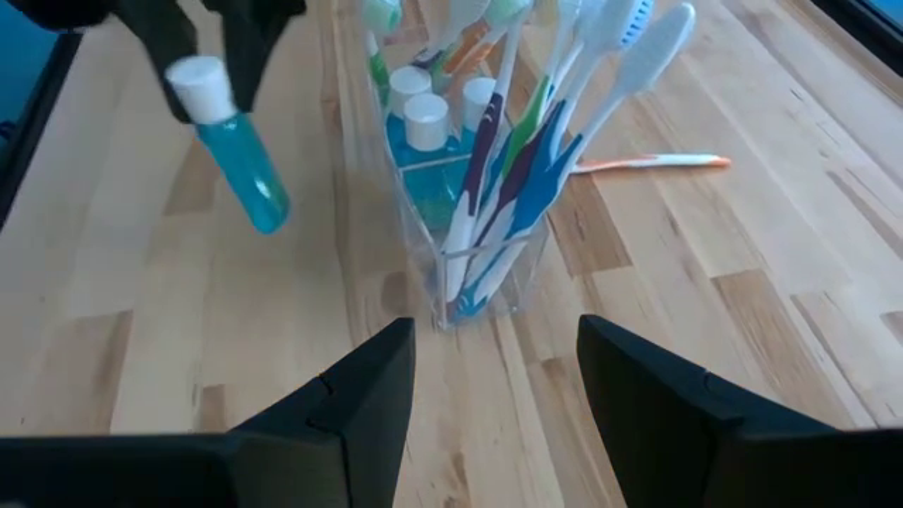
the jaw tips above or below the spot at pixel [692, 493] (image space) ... above
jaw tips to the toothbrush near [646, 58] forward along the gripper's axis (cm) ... 7
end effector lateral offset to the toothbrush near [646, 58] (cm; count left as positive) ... -5
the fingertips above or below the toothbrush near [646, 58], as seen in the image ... below
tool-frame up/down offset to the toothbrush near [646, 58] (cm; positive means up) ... 6
